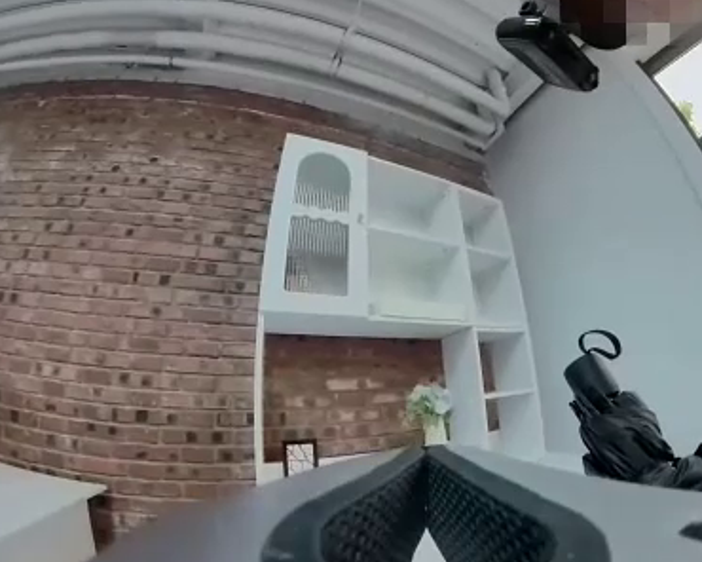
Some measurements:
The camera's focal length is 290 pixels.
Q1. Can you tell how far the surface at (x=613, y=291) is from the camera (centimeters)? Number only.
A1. 90

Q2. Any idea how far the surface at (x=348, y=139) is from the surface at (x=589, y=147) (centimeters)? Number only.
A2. 127

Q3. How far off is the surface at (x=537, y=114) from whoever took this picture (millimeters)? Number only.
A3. 1402

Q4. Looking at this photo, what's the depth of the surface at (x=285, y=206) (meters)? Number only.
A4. 0.89

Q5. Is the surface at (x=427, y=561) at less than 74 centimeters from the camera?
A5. Yes

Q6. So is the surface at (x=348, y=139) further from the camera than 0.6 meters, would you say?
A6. Yes

